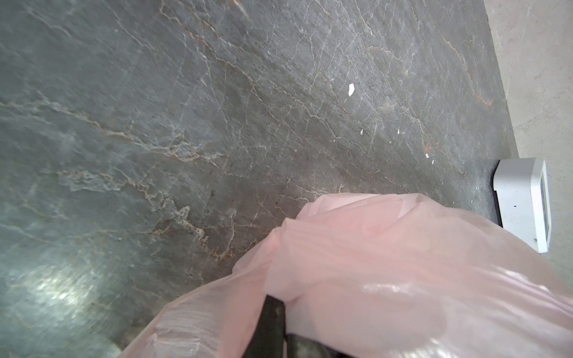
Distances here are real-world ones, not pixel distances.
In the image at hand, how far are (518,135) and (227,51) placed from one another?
1.895ft

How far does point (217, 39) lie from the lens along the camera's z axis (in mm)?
114

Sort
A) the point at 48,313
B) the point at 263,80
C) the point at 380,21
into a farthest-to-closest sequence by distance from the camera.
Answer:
the point at 380,21 → the point at 263,80 → the point at 48,313

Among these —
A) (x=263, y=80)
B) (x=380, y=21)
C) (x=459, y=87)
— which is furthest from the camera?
(x=459, y=87)

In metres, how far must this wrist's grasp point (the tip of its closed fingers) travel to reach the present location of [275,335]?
0.028

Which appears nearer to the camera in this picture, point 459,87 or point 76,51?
point 76,51

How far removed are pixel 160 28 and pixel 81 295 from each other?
12.0cm

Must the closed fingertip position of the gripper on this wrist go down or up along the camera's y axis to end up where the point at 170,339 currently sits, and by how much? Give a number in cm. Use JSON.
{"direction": "down", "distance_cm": 2.7}

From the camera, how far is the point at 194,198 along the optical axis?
4.25 inches

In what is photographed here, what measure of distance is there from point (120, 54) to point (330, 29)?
0.137m

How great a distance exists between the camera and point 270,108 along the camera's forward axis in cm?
13.0

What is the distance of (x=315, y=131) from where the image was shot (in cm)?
14.8

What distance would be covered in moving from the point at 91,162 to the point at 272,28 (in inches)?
4.75

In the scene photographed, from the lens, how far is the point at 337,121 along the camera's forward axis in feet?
0.521

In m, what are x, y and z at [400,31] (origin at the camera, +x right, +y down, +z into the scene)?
(0.114, -0.130, 0.200)

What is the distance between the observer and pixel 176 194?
104 millimetres

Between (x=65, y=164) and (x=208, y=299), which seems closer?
(x=65, y=164)

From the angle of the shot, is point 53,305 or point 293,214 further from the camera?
point 293,214

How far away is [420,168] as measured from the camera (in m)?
0.221

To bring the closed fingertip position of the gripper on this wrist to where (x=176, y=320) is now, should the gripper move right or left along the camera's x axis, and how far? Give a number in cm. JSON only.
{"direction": "left", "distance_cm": 5.5}

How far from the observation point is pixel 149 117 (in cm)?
9.8

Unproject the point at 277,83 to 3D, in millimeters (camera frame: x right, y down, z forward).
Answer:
(-6, -53, 133)

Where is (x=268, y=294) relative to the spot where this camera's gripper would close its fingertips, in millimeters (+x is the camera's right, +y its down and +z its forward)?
(-8, 5, 3)

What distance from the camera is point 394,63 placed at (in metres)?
0.195

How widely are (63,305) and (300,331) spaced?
3.88 inches

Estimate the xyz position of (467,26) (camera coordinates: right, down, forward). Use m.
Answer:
(0.251, -0.187, 0.278)
